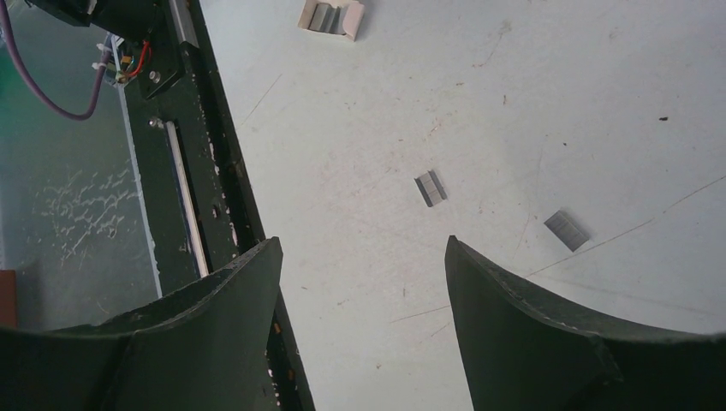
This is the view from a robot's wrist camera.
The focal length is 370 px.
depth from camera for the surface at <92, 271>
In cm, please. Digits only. 47.2
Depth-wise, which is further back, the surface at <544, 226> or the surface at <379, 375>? surface at <379, 375>
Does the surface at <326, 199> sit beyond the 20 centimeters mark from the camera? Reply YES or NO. YES
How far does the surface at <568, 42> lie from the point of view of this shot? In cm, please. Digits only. 25.7
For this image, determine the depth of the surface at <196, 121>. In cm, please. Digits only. 41.6
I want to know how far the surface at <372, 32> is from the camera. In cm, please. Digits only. 32.7
